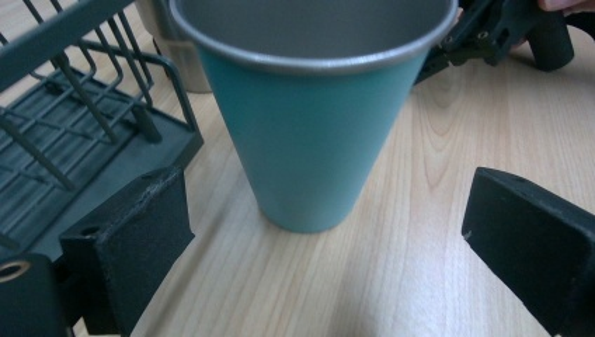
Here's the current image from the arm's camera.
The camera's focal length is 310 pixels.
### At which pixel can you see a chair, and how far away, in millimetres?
not found

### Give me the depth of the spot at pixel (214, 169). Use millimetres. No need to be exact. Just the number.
193

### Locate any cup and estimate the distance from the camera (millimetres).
(309, 132), 90 mm

